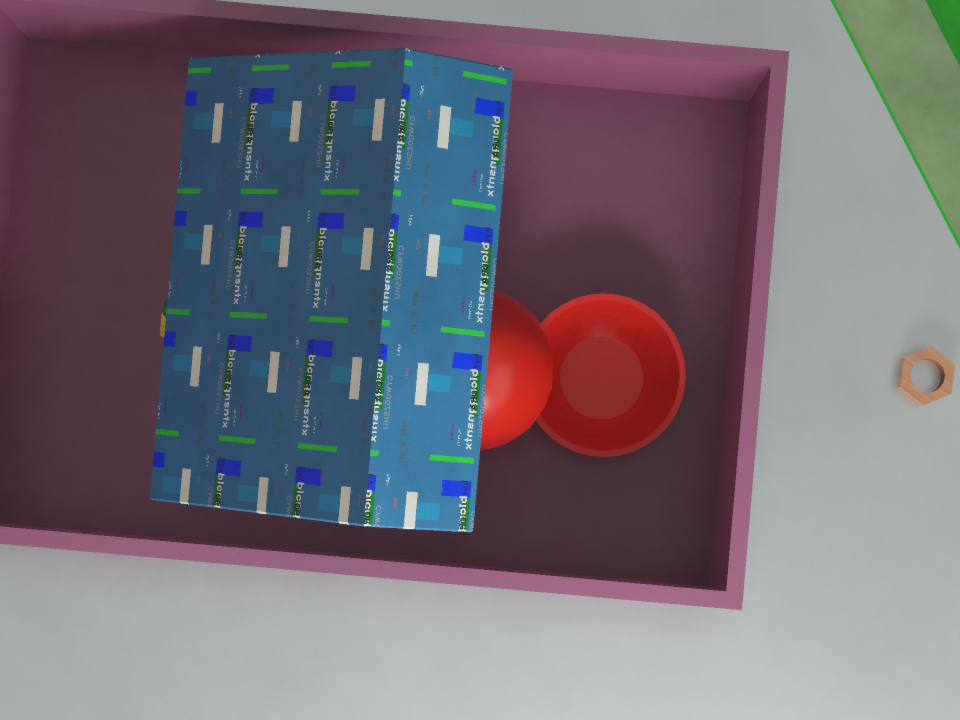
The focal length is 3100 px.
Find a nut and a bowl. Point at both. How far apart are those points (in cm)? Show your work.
Nut: pixel (943, 368), depth: about 154.0 cm
Bowl: pixel (610, 375), depth: about 154.6 cm
Gap in the image plane: about 16.5 cm
Depth gap = 154.6 - 154.0 = 0.6 cm
Straight-line distance = sqrt(gap in the image plane^2 + depth gap^2) = sqrt(16.5^2 + 0.6^2) = 16.5 cm
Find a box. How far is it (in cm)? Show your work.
Position in the image: (333, 286)
Opposite edges: (310, 519), (351, 50)
Size in the image = sqrt((351 - 310)^2 + (519 - 50)^2) = 471 px
Actual size: about 20.5 cm
Depth = focal length * actual size / size in the image = 3100 * 20.5 / 471 = 134.9 cm
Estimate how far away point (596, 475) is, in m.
1.547
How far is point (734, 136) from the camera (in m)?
1.556
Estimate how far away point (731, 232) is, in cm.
155.4
